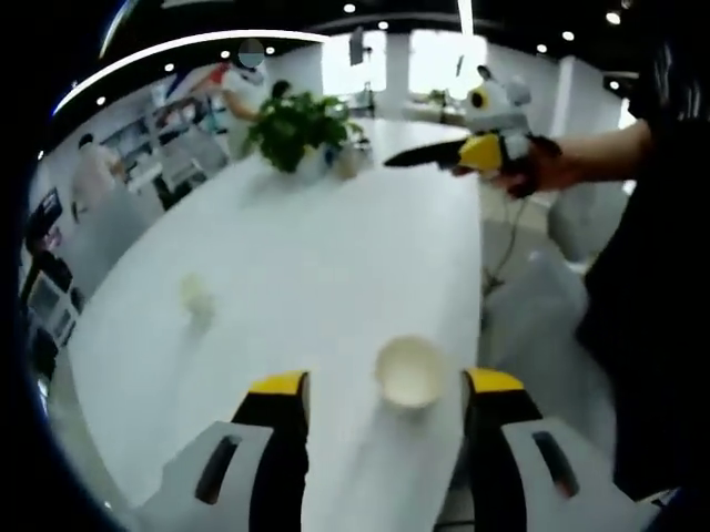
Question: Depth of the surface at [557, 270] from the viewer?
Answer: 252 millimetres

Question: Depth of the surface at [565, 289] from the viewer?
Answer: 233 millimetres

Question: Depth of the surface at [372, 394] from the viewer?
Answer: 282 millimetres

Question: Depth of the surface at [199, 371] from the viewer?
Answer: 279 millimetres

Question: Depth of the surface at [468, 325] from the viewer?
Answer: 352 millimetres

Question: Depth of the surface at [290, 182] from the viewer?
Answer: 740 millimetres

